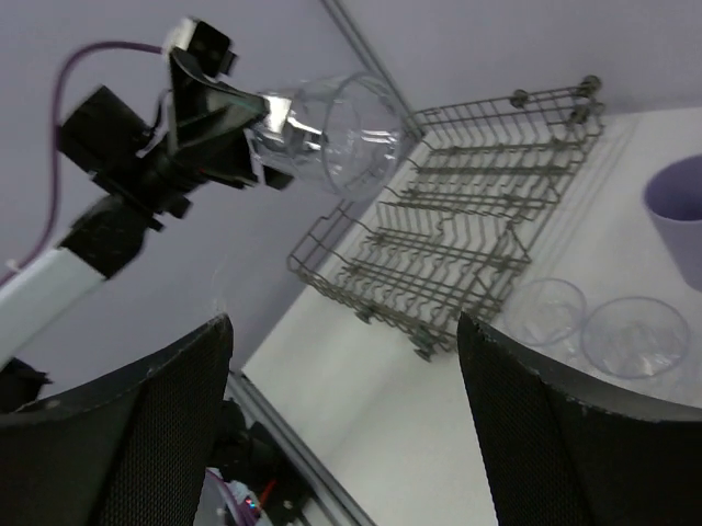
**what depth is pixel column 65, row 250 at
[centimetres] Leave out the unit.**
39.8

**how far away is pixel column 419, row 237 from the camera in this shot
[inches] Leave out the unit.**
31.0

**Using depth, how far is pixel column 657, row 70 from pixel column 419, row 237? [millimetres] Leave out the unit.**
421

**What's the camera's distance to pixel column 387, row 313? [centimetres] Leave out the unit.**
63.0

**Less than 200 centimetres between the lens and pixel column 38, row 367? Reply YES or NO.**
YES.

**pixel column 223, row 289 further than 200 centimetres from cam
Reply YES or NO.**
NO.

